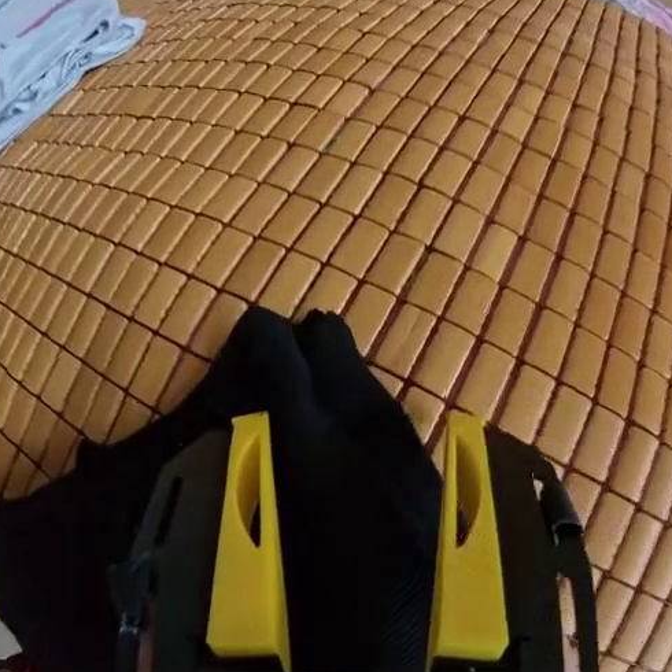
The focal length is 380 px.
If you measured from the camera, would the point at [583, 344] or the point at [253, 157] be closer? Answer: Going with the point at [583, 344].
